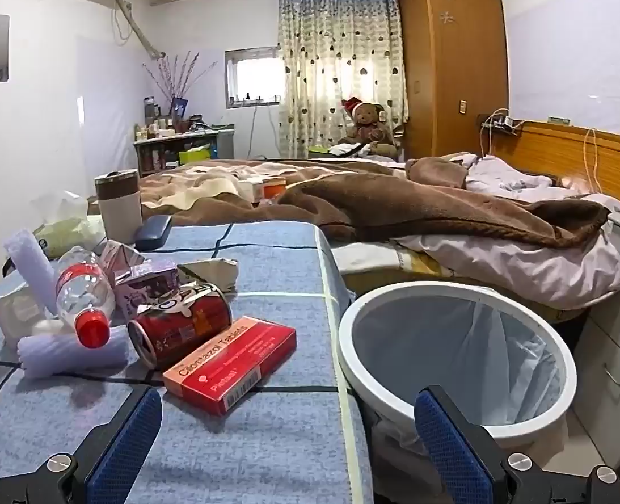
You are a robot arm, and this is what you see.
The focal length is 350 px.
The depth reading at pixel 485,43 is 178.1 cm.
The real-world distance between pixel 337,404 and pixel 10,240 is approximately 35.5 cm.
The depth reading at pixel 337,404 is 23.3 cm.
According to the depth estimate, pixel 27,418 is 18.7 cm from the camera.
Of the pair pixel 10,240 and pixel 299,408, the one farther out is pixel 10,240.
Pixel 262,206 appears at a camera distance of 86.6 cm.
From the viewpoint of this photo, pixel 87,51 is 163.7 cm away.
